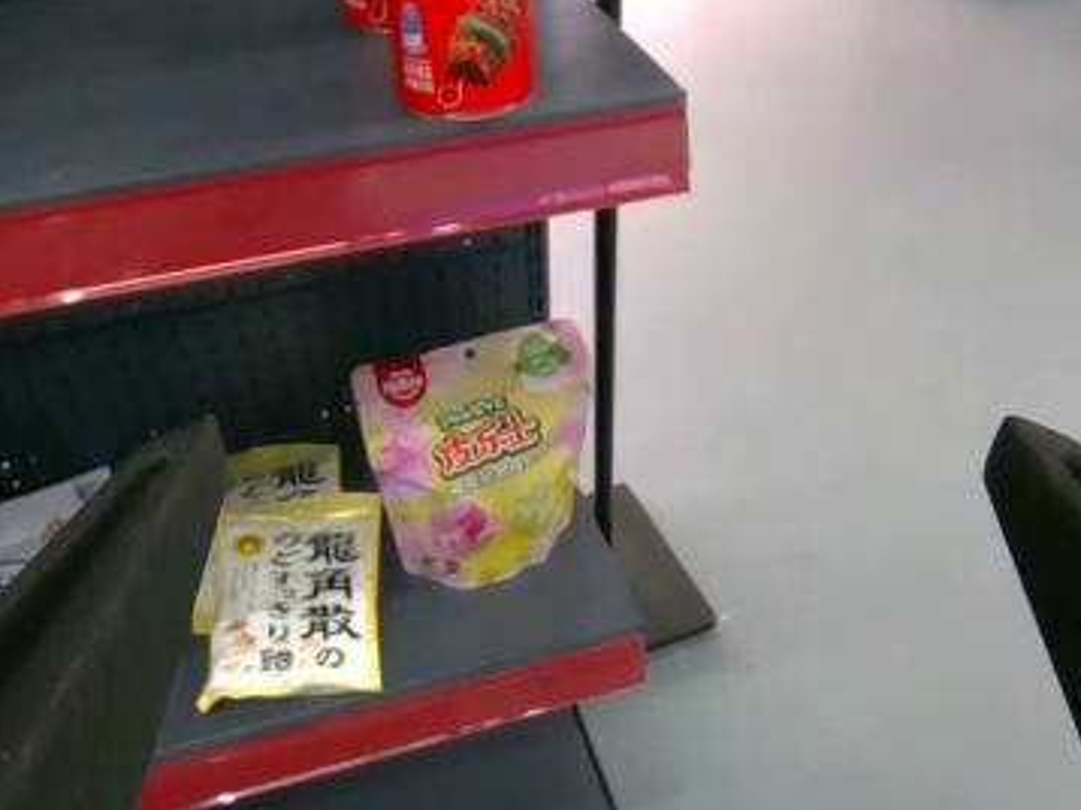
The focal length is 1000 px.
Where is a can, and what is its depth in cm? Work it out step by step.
Pixel: (439, 52)
Endpoints: (397, 30), (532, 30)
Size in the image = 532 - 397 = 135 px
True size ≈ 6.1 cm
Distance from the camera = focal length × true size / size in the image = 1000 × 6.1 / 135 = 45.2 cm
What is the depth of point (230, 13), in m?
0.59
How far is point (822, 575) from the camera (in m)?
1.60
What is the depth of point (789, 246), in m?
2.24
